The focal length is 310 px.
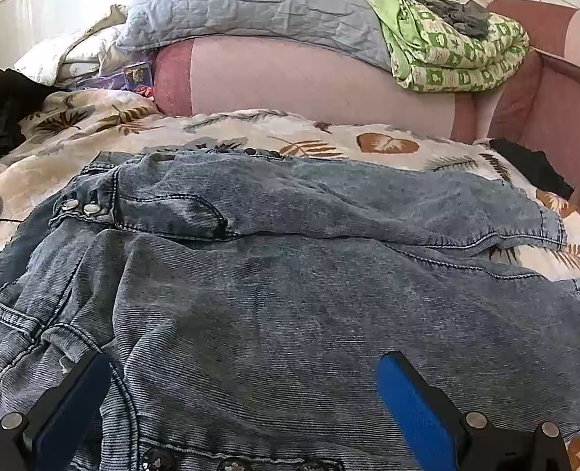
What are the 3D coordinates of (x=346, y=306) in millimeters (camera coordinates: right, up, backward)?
(36, -44, -192)

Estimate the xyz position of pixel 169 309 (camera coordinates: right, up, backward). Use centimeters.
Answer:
(-6.1, -3.7, -14.7)

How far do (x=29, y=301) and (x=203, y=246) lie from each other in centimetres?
12.8

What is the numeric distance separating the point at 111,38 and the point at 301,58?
0.415m

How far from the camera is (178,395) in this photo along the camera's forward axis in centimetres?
11.5

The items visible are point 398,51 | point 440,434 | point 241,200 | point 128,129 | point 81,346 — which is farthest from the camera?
point 398,51

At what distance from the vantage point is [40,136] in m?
0.414

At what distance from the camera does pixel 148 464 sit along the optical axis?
8.8 cm

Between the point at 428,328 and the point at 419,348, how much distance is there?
2.1cm

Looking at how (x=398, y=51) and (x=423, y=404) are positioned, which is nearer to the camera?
(x=423, y=404)

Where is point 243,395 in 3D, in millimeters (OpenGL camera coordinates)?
(-19, -71, -126)

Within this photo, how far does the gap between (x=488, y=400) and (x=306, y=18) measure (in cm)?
66.1

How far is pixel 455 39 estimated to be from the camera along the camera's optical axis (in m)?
0.480

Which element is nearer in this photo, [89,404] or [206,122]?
[89,404]

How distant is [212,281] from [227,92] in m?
0.515

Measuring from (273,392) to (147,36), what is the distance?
0.691 m

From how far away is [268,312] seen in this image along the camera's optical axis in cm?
17.8

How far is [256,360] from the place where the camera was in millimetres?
148

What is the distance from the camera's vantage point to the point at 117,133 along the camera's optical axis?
430mm

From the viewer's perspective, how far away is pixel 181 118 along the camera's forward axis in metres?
0.541

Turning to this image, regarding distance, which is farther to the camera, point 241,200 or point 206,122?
point 206,122

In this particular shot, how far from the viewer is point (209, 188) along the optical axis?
0.223 m

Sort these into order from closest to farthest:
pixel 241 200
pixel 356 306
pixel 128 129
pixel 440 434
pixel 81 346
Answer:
pixel 440 434
pixel 81 346
pixel 356 306
pixel 241 200
pixel 128 129
